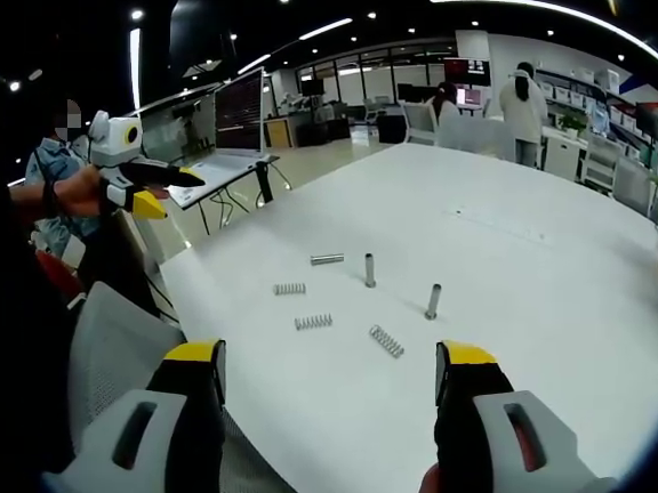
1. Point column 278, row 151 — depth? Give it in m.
Approx. 4.90 meters
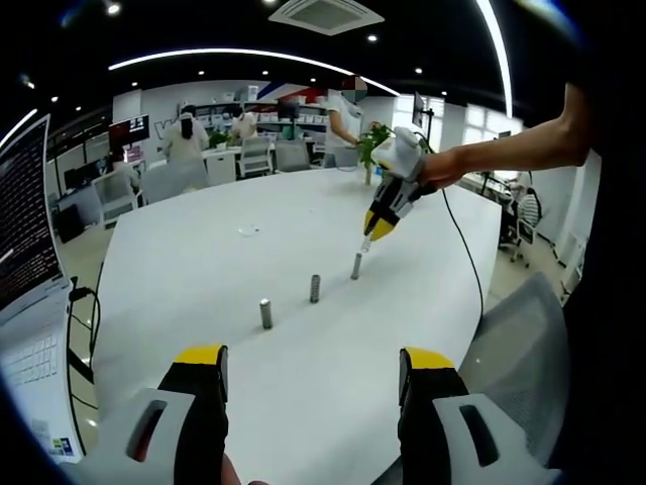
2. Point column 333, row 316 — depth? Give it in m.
Approx. 0.35 meters
